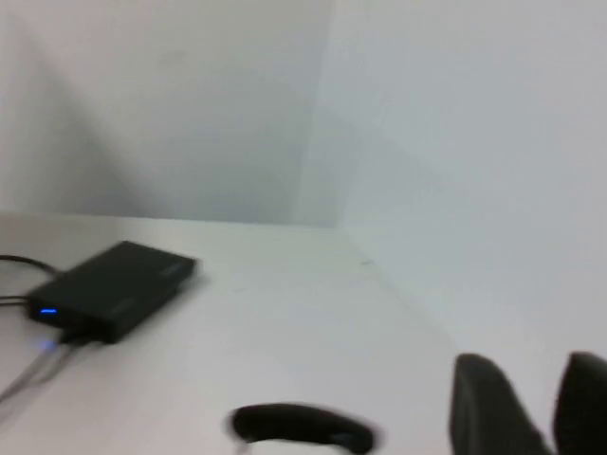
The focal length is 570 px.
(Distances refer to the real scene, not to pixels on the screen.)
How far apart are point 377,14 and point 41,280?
2.043 ft

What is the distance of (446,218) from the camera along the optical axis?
0.736 metres

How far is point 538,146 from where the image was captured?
589 mm

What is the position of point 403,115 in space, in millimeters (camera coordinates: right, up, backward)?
(147, 180, -832)

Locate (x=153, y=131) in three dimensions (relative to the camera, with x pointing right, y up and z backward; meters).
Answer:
(-0.266, 0.195, -1.033)

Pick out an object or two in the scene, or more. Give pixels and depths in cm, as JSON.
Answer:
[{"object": "black box", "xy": [109, 289], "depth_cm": 65.3}, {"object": "knob", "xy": [301, 428], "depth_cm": 29.2}]

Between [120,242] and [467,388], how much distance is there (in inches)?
28.68

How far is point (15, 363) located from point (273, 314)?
0.291 m

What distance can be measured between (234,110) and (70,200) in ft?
1.111

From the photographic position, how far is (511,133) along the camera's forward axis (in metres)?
0.624

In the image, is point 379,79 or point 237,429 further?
point 379,79

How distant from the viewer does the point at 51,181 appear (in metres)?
1.020

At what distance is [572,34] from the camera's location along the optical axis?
0.547m

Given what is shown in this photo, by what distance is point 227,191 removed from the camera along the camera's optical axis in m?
1.139

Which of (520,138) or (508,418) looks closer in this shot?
(508,418)

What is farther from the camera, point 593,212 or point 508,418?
point 593,212

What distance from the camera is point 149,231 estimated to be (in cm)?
90.8

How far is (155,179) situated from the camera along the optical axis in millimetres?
1080
